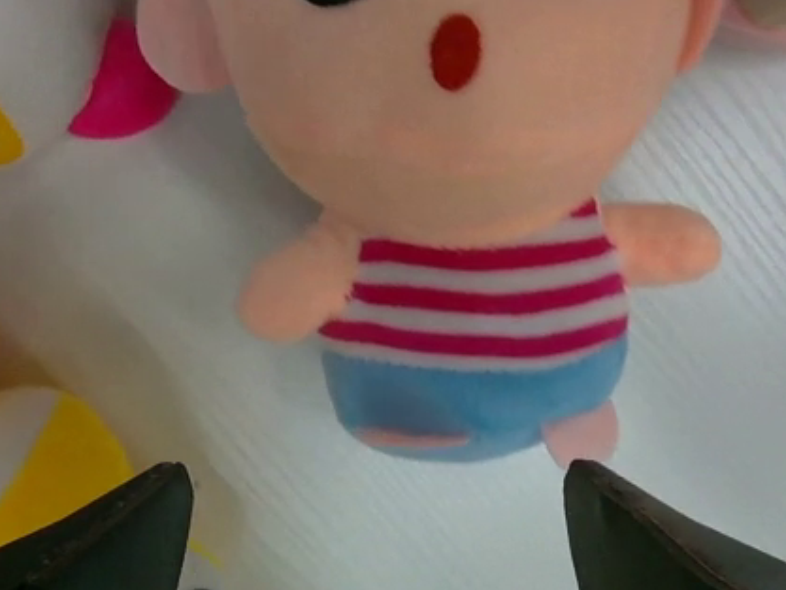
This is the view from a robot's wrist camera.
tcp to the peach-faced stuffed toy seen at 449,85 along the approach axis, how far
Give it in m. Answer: About 0.063 m
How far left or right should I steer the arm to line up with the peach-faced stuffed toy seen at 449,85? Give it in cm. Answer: Right 1.5 cm
